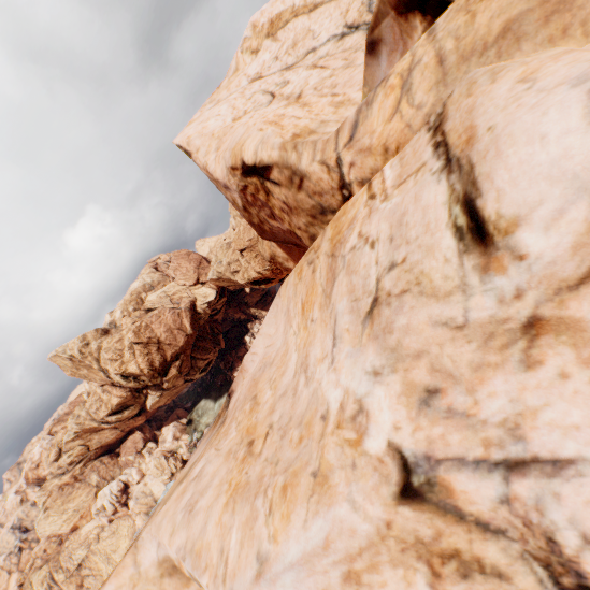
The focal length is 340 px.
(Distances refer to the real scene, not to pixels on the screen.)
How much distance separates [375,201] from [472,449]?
4.86m

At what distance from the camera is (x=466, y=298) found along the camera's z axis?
4486 millimetres

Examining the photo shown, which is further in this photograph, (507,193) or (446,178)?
(446,178)

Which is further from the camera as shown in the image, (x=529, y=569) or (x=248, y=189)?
(x=248, y=189)

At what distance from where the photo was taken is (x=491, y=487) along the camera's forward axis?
429cm

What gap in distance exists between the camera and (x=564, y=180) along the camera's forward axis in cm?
383

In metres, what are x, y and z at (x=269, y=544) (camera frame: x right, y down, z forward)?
(-0.42, 3.99, 5.36)

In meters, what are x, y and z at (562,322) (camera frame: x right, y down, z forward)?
(2.88, 0.31, 3.86)

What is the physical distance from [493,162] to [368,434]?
4031 millimetres

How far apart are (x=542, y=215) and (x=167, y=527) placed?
921 centimetres

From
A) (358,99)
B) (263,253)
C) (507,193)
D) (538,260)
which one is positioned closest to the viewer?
(538,260)

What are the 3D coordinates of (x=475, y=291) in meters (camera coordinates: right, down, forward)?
(2.24, -0.03, 4.41)

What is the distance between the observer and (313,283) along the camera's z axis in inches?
345

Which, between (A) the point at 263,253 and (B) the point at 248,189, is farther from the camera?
(A) the point at 263,253

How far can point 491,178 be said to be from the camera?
14.5ft

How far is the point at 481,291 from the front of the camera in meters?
4.35

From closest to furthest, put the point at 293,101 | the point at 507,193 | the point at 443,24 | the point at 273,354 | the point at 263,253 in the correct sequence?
1. the point at 507,193
2. the point at 443,24
3. the point at 273,354
4. the point at 293,101
5. the point at 263,253

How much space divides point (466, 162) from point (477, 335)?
232 centimetres

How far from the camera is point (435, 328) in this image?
4.80 metres

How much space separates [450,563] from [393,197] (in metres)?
5.68

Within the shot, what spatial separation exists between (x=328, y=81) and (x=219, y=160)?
5.20m

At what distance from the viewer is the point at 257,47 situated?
1788cm

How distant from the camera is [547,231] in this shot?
3.90 metres
